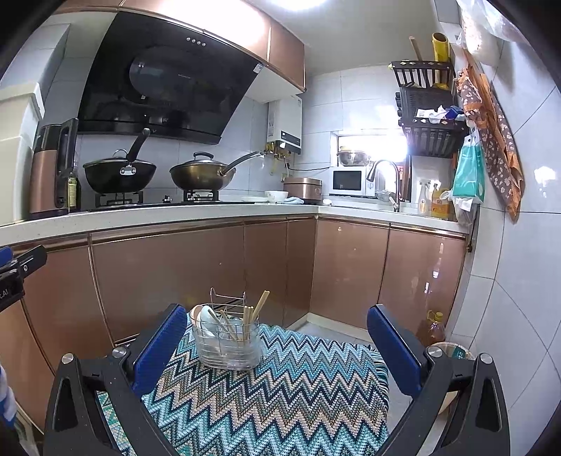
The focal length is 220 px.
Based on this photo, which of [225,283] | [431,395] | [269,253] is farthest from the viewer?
[269,253]

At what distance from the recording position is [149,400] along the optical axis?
0.278 metres

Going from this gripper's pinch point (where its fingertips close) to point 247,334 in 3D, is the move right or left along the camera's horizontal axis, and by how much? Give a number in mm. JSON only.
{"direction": "left", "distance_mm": 59}

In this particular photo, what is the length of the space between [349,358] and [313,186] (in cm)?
141.5

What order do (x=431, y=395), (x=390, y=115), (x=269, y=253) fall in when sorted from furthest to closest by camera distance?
(x=390, y=115), (x=269, y=253), (x=431, y=395)

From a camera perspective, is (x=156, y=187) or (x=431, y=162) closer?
(x=156, y=187)

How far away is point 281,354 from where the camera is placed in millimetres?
484

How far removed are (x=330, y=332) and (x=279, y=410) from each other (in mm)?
1102

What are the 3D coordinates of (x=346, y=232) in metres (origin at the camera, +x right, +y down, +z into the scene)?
(0.401, -0.069, 1.196)

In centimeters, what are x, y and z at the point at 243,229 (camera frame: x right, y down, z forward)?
(-13.2, -5.5, 83.1)

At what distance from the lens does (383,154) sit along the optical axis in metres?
1.472

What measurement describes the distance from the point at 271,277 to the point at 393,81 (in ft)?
6.093

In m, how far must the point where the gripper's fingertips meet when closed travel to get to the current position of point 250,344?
0.327

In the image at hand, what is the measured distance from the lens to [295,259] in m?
1.172

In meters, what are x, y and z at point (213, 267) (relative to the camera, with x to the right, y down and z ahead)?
(-0.227, 0.081, 0.739)

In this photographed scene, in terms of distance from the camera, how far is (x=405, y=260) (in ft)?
3.280

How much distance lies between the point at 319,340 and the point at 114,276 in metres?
0.589

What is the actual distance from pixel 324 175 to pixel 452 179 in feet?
3.583

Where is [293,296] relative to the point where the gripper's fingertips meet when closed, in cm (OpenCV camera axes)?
(9.2, 26.8, 109.3)

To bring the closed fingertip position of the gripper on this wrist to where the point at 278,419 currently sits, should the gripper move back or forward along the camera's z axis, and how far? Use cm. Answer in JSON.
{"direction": "forward", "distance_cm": 15.9}

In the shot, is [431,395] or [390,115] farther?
[390,115]

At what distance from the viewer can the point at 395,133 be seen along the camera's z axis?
1.359m

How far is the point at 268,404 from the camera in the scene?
324mm

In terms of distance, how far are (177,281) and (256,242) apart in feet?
1.241

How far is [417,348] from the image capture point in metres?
0.070

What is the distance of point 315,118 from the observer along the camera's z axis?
1755 mm
